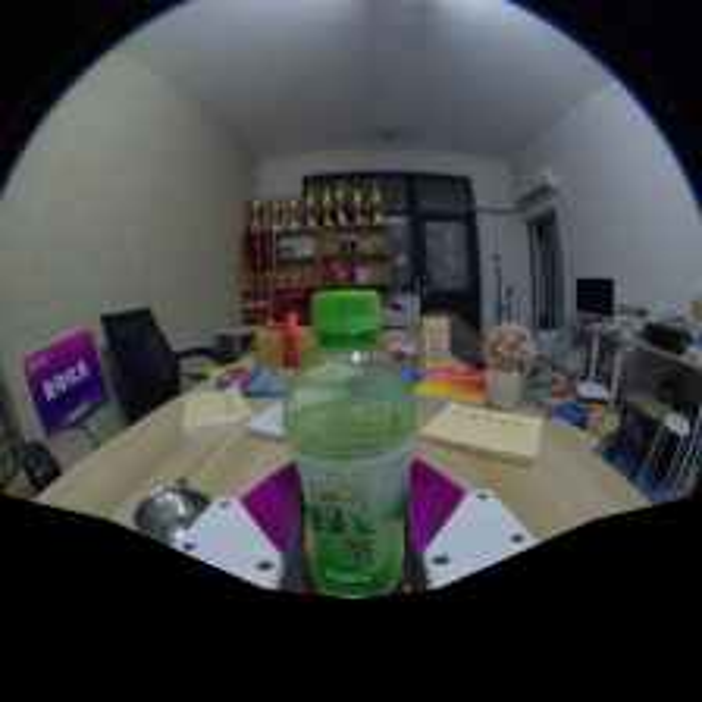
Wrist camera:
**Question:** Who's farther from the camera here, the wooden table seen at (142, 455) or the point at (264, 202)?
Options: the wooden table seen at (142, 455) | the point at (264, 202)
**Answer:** the point at (264, 202)

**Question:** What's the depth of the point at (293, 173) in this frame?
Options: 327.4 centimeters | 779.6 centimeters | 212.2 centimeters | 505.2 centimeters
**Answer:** 327.4 centimeters

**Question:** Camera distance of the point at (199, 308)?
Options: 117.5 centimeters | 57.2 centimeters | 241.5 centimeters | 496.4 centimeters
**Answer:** 241.5 centimeters

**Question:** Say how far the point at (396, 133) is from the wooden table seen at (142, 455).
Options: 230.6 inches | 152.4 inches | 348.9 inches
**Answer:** 152.4 inches

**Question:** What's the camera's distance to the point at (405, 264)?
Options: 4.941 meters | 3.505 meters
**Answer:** 3.505 meters

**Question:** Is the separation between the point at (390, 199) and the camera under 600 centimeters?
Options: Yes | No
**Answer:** Yes

